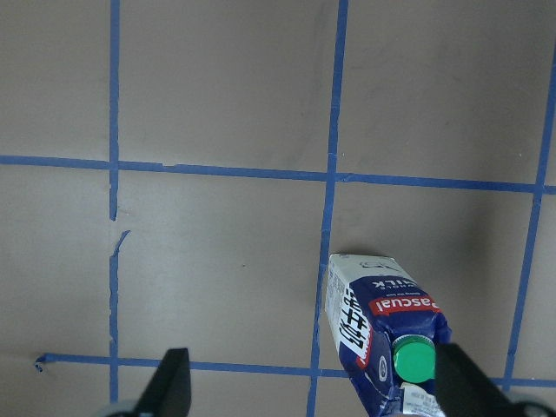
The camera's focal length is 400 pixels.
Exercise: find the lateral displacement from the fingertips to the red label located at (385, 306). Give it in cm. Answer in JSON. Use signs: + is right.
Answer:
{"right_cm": 6.8}
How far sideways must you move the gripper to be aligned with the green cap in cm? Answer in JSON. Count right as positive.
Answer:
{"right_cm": 8.2}
